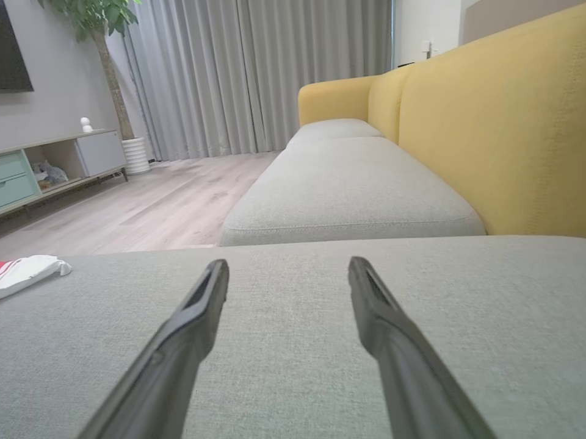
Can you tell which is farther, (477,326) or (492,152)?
(492,152)

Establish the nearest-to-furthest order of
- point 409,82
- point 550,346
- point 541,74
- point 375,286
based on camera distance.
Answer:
point 375,286 → point 550,346 → point 541,74 → point 409,82

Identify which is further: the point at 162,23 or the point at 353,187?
the point at 162,23

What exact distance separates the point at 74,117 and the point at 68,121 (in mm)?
91

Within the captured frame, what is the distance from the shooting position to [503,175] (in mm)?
574

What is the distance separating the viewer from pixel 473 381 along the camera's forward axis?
0.199m

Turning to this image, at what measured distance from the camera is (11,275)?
395 millimetres

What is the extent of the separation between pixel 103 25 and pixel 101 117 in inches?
32.51

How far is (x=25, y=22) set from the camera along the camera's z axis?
231.4 cm

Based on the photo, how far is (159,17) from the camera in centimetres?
336.7

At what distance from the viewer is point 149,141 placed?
3.831 m

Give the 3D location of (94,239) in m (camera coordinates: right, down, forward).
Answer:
(-1.068, 0.105, 1.569)

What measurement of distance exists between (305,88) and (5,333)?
2872 mm

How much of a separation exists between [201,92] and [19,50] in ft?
5.635

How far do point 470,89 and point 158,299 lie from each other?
80.1 centimetres

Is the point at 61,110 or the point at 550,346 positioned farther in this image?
the point at 61,110

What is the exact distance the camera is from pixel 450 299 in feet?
0.922

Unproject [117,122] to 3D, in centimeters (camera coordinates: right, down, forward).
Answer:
(-191.0, -105.9, 327.6)

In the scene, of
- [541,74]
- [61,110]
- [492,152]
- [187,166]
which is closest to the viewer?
[541,74]

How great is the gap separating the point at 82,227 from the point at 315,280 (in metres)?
1.938

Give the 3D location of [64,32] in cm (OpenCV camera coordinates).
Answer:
(-205.1, -168.4, 268.0)

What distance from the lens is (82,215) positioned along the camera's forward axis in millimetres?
2010

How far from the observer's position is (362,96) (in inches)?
102.66
